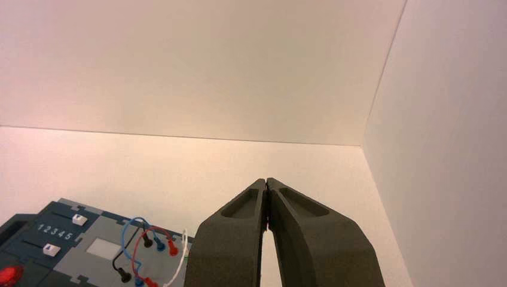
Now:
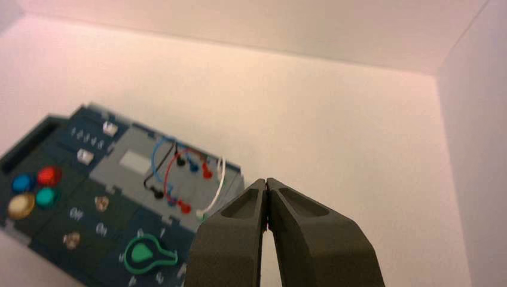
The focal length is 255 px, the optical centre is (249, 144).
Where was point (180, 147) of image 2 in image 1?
[147, 228]
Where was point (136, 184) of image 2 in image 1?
[103, 270]
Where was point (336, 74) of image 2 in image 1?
[283, 153]
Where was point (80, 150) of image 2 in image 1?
[46, 245]
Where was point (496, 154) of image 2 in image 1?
[410, 201]
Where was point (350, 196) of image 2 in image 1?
hidden
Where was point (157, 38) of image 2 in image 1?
[126, 137]
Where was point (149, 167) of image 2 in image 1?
[116, 252]
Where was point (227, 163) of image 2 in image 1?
[191, 238]
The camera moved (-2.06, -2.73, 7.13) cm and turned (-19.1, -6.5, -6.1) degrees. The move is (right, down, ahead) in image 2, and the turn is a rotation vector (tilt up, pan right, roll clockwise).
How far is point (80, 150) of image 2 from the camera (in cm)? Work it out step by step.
In image 1: (46, 245)
Lens distortion: small
With the camera's turn undone = (46, 245) rotated by (19.1, 6.5, 6.1) degrees = (95, 134)
Shift in y = 134 - 150 = -16 px
Pixels from centre = 134 - 144 = -10 px
Depth = (focal length * move down - pixels from centre * move ahead) / shift = (255 * (-2.73) - (-10) * 7.13) / (-16) = (-696.15 - (-71.3)) / (-16) = -624.85 / (-16) = 39.1 cm
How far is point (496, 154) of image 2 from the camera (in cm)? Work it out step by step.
In image 1: (410, 201)
Lens distortion: small
With the camera's turn undone = (410, 201) rotated by (19.1, 6.5, 6.1) degrees = (445, 135)
Shift in x = 445 - 496 = -51 px
Pixels from centre = 445 - 249 = 196 px
Depth = (focal length * move right - pixels from centre * move ahead) / shift = (255 * (-2.06) - 196 * 7.13) / (-51) = (-525.3 - 1397.48) / (-51) = -1922.78 / (-51) = 37.7 cm
